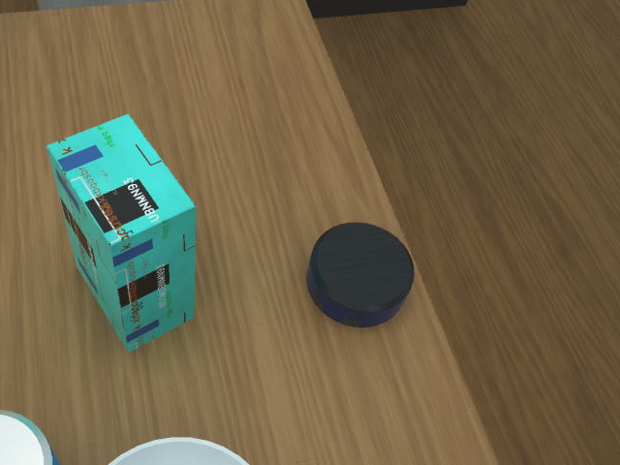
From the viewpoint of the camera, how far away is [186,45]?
0.732m

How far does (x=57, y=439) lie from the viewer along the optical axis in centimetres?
48.8

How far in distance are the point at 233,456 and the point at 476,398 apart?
0.882 metres

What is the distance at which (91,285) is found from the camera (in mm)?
541

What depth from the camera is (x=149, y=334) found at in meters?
0.530

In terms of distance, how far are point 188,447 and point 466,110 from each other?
135.8 centimetres

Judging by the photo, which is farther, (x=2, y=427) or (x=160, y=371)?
(x=160, y=371)

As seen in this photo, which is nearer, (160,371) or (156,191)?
(156,191)

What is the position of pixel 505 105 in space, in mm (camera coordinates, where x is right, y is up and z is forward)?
(467, 305, 1704)

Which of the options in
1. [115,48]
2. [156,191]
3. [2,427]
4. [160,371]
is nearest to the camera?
[2,427]

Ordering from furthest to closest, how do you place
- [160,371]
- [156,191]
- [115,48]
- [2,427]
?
[115,48], [160,371], [156,191], [2,427]

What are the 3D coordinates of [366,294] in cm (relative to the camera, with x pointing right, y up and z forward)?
(4.4, -4.8, 55.1)

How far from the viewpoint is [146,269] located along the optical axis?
45.5 cm

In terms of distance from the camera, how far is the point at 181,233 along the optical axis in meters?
0.448

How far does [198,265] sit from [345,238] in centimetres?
12.5

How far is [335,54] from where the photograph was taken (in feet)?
5.654

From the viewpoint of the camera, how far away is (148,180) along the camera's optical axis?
17.25 inches

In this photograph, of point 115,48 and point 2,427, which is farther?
point 115,48

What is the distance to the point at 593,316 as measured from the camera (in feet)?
4.588

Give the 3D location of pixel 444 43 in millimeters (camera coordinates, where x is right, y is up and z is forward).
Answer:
(341, 482, 1804)

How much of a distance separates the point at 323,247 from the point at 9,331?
25.3 cm

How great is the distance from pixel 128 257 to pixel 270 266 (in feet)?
0.600

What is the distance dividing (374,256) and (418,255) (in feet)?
2.838
